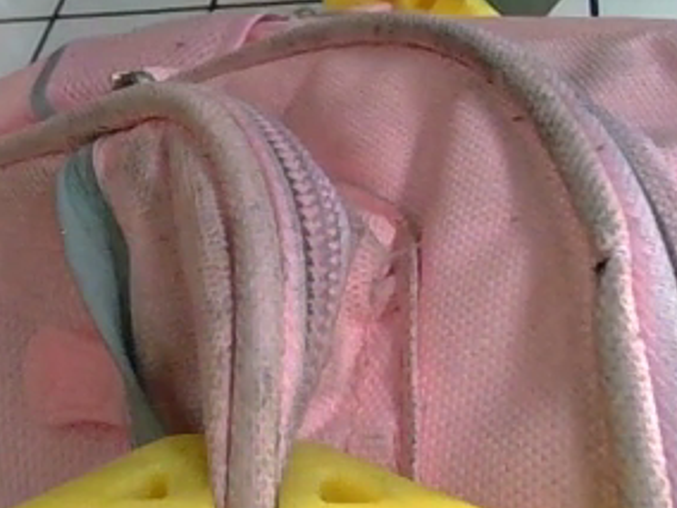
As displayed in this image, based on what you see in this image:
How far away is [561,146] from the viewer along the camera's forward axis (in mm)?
108

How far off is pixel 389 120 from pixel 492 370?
3.8cm

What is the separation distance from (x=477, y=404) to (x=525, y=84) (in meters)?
0.04

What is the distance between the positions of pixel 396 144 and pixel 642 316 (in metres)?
0.04

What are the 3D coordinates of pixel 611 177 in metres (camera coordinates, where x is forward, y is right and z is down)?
(0.104, 0.029, -0.008)

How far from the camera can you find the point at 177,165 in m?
0.10

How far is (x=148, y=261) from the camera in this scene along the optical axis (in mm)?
109

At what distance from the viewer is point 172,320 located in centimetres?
10.5

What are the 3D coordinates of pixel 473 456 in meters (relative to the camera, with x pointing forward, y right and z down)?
(0.099, 0.013, 0.020)

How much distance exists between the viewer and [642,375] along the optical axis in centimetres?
9.4

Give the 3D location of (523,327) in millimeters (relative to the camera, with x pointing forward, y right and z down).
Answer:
(103, 19, 7)

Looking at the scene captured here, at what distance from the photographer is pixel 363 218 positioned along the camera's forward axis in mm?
115

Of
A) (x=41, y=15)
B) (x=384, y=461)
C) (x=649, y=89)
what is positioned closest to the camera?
(x=384, y=461)

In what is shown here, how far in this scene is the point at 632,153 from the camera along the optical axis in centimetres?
10.8

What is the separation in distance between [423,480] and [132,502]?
0.108 ft

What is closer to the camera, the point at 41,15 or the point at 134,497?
the point at 134,497

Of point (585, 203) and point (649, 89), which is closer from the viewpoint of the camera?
point (585, 203)

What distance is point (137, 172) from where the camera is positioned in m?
0.11

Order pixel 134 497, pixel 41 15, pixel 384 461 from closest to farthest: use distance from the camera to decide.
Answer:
1. pixel 134 497
2. pixel 384 461
3. pixel 41 15

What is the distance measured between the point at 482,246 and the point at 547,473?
2.6cm

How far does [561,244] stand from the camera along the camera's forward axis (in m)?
0.10

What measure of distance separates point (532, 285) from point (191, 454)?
40mm

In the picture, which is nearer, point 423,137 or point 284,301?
point 284,301
